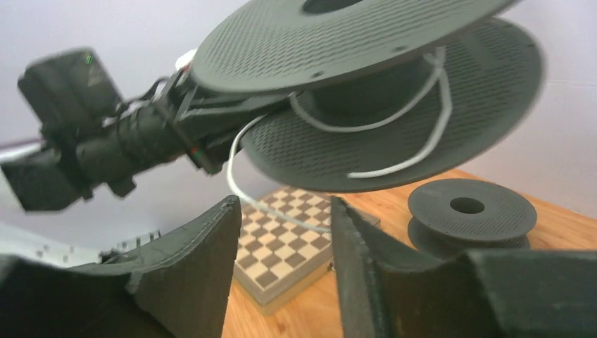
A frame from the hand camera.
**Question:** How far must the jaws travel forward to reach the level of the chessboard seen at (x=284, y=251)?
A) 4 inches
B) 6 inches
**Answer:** B

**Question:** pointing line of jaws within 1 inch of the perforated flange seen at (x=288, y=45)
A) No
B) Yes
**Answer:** A

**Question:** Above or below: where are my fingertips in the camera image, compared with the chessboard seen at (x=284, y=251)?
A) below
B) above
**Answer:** B

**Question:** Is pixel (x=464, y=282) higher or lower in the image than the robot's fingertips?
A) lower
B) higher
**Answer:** A

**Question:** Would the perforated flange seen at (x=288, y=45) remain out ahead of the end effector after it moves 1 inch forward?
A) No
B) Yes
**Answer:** B

